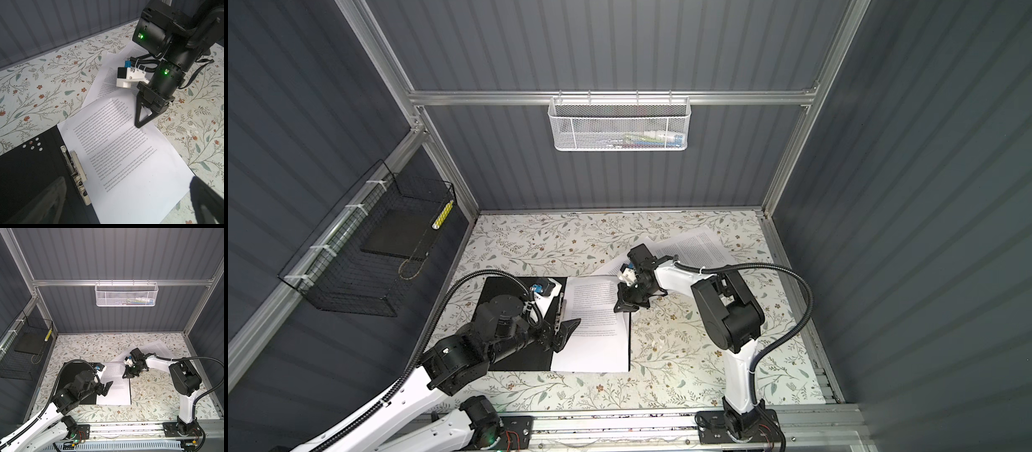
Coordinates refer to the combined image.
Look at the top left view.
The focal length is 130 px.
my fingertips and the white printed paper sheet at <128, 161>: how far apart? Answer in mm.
Around 214 mm
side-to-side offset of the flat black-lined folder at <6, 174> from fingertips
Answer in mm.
266 mm left
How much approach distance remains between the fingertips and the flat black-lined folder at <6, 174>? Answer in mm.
Around 132 mm
